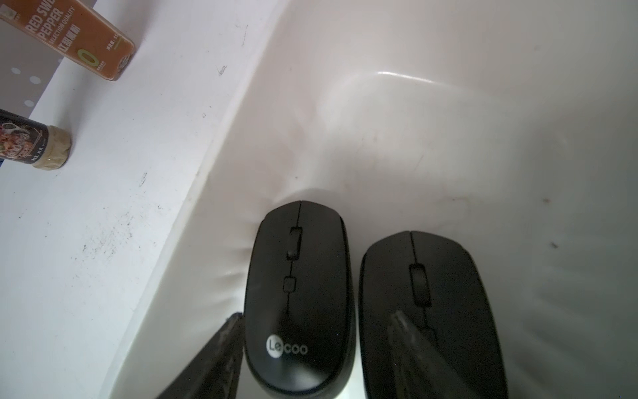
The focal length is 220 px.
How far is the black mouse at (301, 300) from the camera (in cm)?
11.6
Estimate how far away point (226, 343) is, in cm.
7.9
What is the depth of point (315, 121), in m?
0.146
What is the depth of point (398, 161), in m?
0.134
